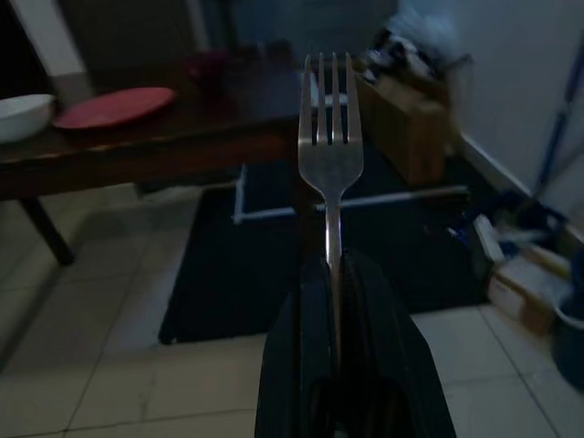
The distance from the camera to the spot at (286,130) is 21.4 inches.
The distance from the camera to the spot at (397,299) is 3.2 inches.
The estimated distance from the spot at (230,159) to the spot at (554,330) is 32.9 inches.
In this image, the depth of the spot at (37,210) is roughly 49.1 inches.
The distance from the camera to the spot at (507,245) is 43.5 inches.
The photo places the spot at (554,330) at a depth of 33.5 inches.
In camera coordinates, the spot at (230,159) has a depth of 22.2 inches.
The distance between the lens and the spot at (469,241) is 45.9 inches.
